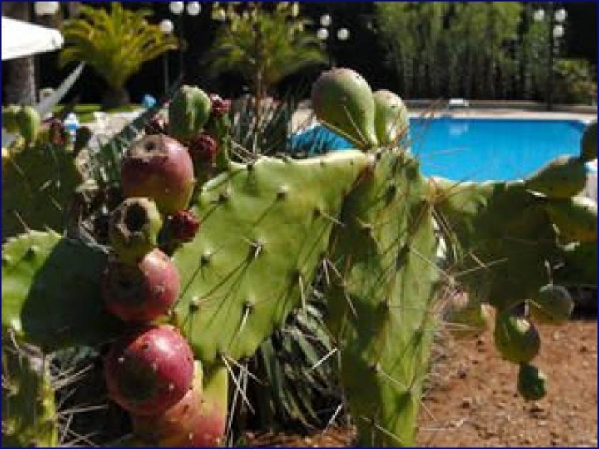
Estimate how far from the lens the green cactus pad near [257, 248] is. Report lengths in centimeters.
110.0
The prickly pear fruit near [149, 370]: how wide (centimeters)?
5.7
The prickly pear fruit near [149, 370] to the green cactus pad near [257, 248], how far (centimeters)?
11.7
